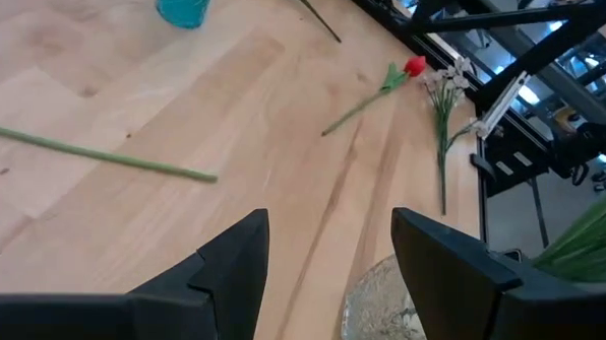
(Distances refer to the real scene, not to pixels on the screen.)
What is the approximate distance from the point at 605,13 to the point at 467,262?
73.1 cm

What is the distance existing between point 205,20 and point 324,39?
0.649 feet

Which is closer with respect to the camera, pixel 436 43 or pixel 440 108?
pixel 440 108

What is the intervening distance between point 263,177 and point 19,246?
192mm

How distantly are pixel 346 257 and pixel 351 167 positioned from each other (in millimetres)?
115

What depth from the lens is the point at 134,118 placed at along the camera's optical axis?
286 millimetres

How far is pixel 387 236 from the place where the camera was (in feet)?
1.228

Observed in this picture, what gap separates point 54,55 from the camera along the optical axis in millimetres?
276

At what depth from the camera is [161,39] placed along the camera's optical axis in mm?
346

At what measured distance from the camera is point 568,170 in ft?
2.534

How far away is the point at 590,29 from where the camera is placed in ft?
1.877

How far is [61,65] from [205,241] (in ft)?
0.640

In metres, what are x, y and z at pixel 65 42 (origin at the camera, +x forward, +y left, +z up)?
(0.288, 0.212, 0.115)

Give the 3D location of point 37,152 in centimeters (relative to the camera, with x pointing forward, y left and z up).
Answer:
(23.4, 19.4, 1.3)

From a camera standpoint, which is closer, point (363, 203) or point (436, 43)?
point (363, 203)

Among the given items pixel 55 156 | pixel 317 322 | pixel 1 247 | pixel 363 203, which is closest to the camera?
pixel 1 247

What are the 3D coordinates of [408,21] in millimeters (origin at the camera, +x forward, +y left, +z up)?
(662, -212, 299)

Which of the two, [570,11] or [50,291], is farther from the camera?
[570,11]

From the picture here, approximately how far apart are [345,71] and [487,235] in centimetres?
32.1

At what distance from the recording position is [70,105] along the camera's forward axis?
0.262 metres

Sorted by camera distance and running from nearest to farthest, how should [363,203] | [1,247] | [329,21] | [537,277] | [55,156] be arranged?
[537,277]
[1,247]
[55,156]
[363,203]
[329,21]

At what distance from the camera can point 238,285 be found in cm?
7.4

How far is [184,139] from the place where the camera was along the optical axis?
11.89 inches
